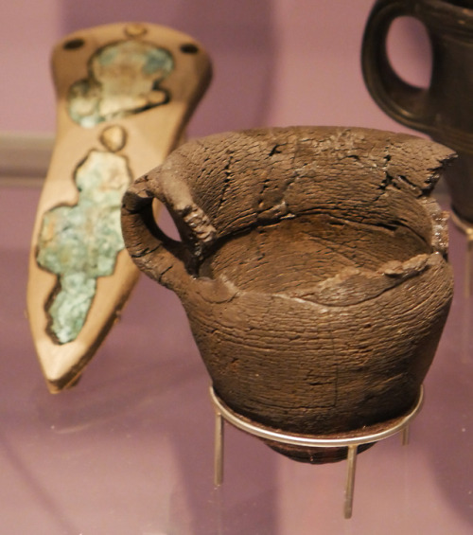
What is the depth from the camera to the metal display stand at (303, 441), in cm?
41.3
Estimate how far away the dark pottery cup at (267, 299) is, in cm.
41.4
